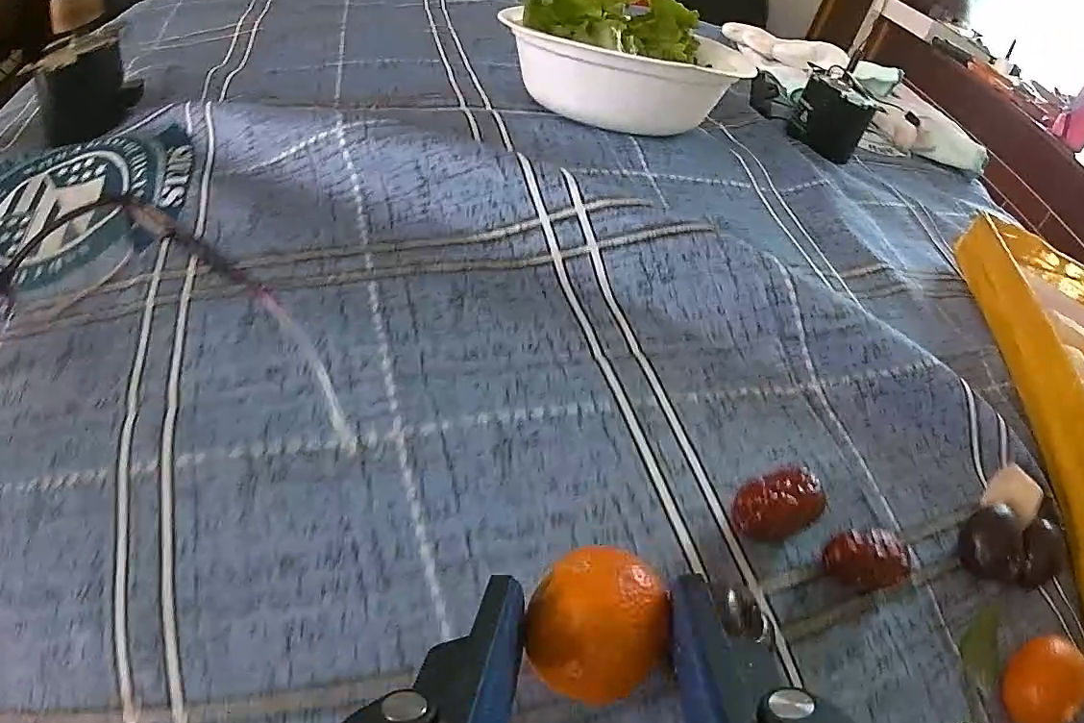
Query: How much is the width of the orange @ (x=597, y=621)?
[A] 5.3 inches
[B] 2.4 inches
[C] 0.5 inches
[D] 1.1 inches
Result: D
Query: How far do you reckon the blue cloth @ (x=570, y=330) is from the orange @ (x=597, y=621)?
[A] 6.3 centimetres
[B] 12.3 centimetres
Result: B
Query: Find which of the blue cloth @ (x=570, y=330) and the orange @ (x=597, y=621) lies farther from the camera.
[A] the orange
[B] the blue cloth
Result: B
